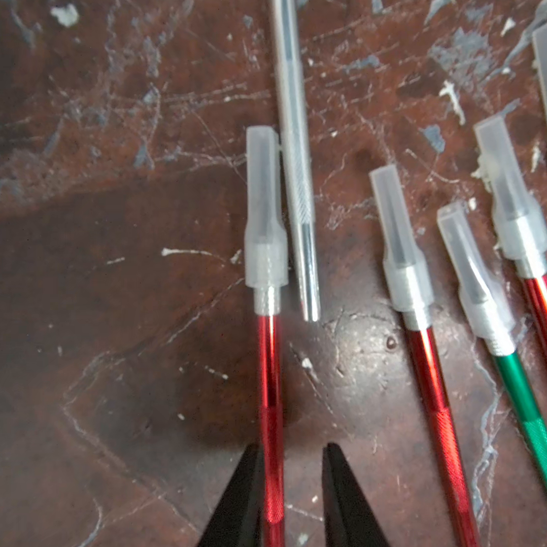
How far apart are the fingertips and the carving knife at (269,388), in inches? Digits only.
Answer: 0.8
